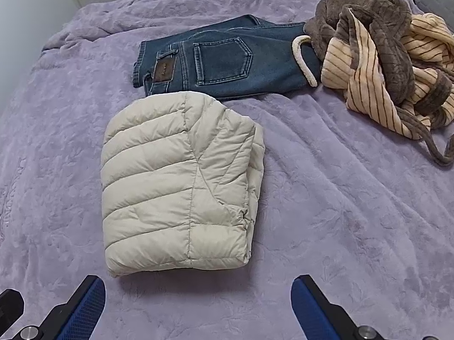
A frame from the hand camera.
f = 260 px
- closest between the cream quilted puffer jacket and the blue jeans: The cream quilted puffer jacket.
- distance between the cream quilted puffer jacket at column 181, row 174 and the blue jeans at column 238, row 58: 14.0 in.
